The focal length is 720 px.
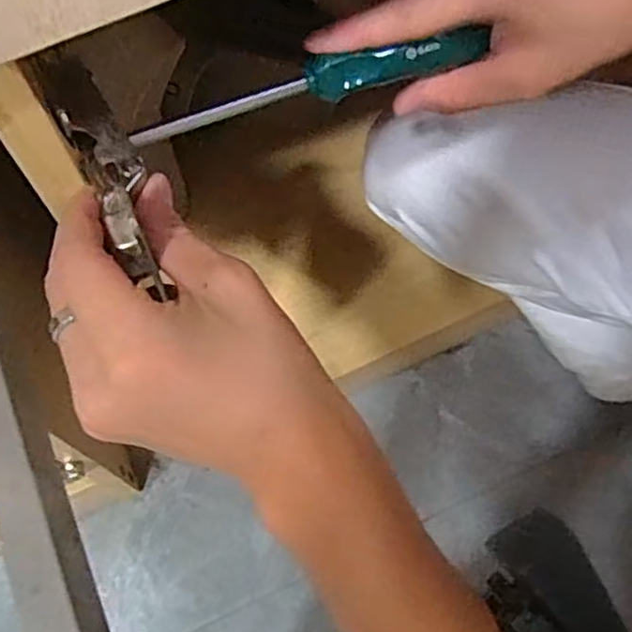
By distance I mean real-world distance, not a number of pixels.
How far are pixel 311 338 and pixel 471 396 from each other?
19.4 centimetres

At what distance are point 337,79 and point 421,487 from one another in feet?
1.61

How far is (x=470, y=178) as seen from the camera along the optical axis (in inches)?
17.28

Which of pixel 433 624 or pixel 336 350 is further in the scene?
pixel 336 350

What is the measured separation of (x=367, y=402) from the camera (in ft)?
2.45

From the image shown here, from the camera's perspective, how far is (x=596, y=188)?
1.414ft

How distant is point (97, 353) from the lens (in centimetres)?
22.9

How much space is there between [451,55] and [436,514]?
49.1 centimetres

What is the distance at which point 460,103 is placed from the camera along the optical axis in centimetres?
33.1

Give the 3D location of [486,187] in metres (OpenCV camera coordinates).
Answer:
(0.104, -0.079, 0.440)

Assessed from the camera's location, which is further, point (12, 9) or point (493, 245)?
point (493, 245)

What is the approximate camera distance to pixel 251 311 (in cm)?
25.3

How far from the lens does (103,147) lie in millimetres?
272

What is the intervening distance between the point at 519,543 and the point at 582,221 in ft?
0.73

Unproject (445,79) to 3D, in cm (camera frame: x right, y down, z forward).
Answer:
(5.9, -10.7, 32.4)

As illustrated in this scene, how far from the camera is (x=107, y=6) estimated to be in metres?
0.19

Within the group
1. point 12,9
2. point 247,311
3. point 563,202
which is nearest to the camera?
point 12,9

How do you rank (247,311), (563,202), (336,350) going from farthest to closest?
(336,350), (563,202), (247,311)

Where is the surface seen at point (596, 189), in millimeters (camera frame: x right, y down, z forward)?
(167, -75, 431)

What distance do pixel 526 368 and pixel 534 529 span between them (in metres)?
0.47

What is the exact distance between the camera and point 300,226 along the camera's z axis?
70.9cm

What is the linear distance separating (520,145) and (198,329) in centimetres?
27.0
